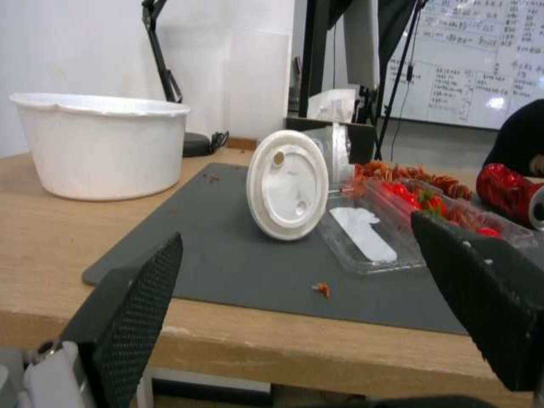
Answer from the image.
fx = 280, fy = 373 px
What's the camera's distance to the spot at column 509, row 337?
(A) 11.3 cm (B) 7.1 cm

(B) 7.1 cm

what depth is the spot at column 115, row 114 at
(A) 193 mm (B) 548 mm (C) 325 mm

(C) 325 mm

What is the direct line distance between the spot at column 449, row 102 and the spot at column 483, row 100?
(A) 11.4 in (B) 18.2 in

(A) 11.4 in

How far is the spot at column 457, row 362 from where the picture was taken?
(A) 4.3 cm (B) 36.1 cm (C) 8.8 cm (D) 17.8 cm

(D) 17.8 cm

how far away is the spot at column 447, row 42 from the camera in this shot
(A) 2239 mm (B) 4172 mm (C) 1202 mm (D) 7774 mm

(A) 2239 mm

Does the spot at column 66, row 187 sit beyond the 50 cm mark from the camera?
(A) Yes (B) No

(B) No

